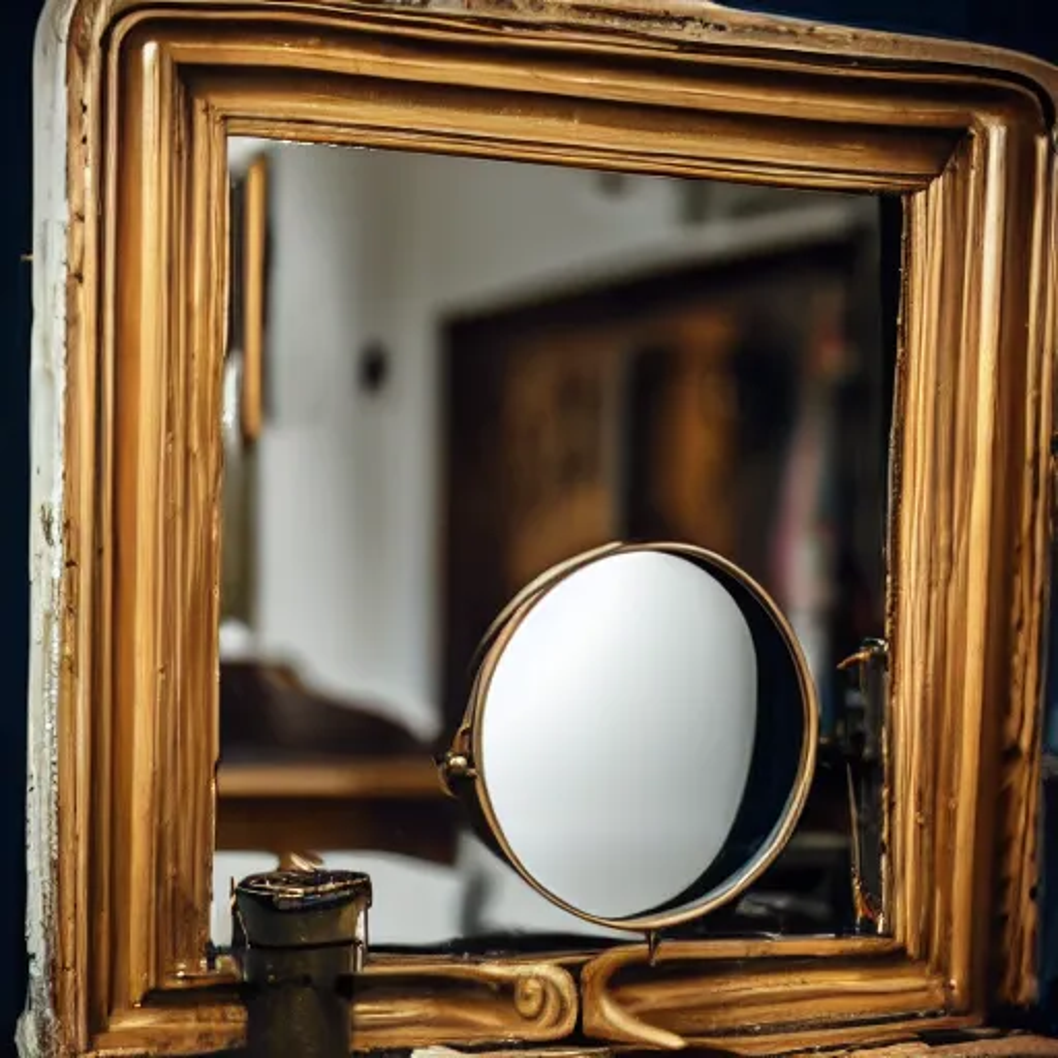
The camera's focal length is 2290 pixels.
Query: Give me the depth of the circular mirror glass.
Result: about 101.8 centimeters
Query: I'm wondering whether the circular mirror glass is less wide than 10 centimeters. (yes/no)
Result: no
